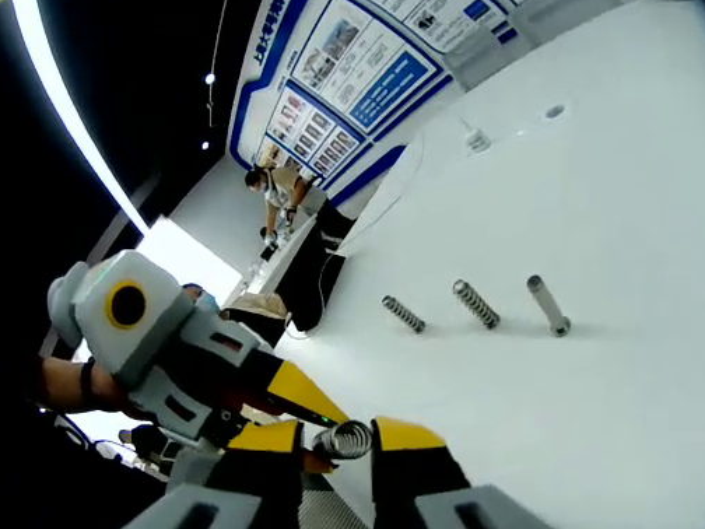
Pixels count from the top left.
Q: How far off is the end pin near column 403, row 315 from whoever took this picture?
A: 12.6 in or so.
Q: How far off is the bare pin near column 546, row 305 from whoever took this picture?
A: 6.5 in or so.
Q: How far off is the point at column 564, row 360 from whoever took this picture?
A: 6.3 in or so.
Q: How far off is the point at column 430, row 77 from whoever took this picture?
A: 77.5 in or so.
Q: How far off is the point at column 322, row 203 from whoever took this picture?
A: 101.5 in or so.
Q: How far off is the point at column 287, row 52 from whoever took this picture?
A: 90.5 in or so.
